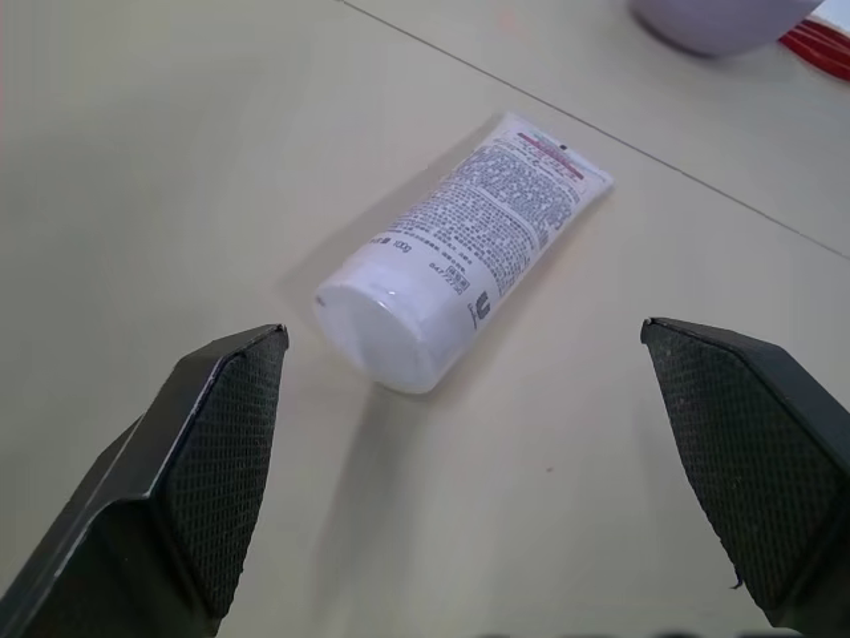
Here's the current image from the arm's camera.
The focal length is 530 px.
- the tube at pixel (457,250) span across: 0.039 m
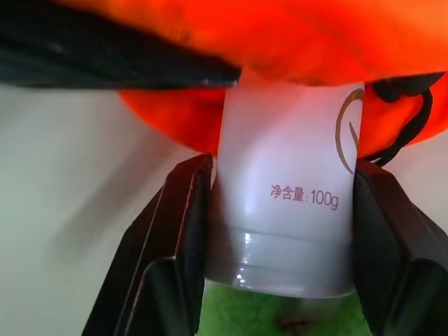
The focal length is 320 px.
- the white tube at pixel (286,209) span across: 0.035 m
